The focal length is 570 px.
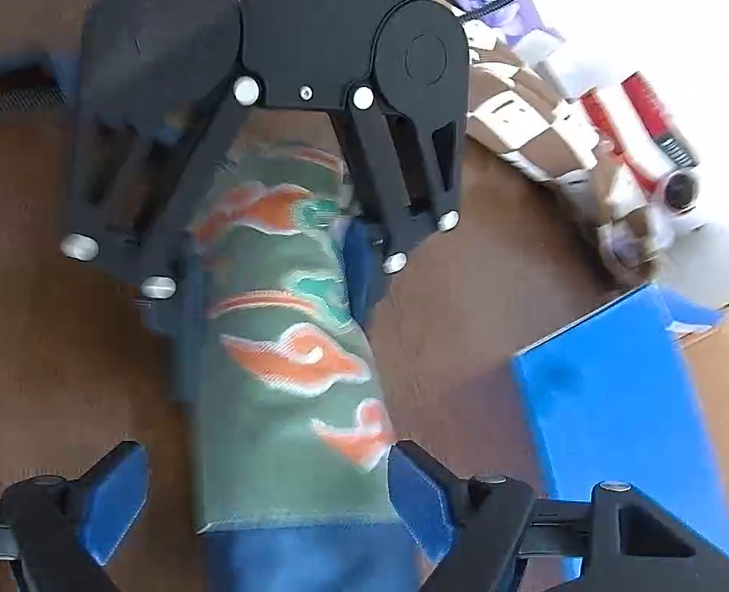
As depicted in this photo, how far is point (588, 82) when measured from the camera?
0.832m

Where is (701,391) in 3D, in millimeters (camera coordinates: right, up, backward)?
(327, -87, -478)

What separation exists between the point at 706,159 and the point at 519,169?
374mm

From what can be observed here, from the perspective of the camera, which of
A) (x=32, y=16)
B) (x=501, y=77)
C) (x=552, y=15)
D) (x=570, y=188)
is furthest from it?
(x=552, y=15)

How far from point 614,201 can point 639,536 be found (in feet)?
1.844

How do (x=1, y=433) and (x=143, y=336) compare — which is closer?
(x=1, y=433)

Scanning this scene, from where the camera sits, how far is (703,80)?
0.694 m

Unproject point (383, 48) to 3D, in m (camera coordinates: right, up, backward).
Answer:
(0.007, 0.069, -0.150)

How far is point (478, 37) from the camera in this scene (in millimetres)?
537

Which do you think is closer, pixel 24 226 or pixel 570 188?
pixel 24 226

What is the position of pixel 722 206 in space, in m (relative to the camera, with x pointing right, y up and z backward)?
(0.496, 0.122, -0.671)

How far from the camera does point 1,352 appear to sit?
0.166 m

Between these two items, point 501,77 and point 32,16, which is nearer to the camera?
point 32,16

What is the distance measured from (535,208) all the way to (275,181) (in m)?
0.358

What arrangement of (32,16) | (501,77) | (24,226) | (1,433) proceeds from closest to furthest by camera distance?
(1,433), (24,226), (32,16), (501,77)

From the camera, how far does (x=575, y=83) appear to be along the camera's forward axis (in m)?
0.850

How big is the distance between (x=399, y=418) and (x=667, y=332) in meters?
0.188

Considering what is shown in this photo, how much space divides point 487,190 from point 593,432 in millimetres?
212

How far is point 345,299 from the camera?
21.5 centimetres

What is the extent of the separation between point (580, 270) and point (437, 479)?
1.539ft

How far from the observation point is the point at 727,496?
44.2 cm

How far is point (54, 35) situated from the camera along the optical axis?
0.241 m

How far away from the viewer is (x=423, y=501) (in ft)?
0.362
